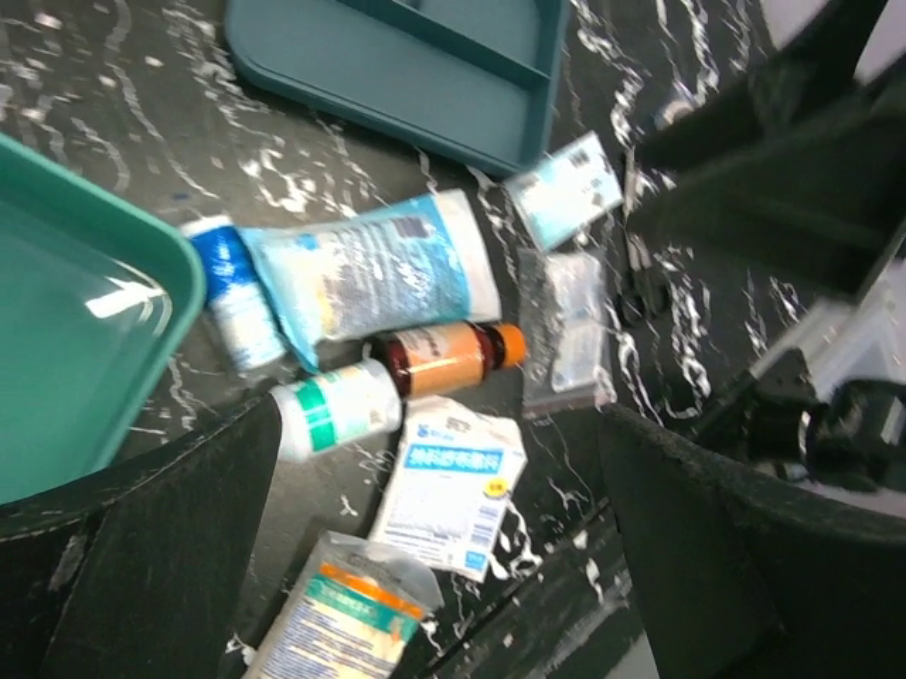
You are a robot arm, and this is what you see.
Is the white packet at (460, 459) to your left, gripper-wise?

No

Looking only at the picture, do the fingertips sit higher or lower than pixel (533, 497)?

Higher

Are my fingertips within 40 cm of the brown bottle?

Yes

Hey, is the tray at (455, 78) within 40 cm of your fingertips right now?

Yes

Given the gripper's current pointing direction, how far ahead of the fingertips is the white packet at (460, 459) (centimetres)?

Around 9.8 cm

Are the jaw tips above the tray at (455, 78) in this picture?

No

